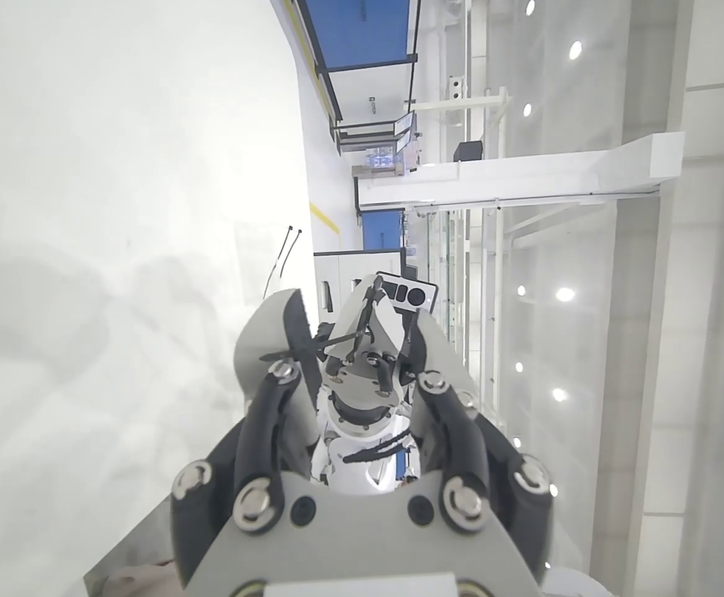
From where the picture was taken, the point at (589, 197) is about 3.25 m away.
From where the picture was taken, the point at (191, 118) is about 0.25 m away.
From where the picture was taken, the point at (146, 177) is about 0.20 m away.
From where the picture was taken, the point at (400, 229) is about 4.72 m away.
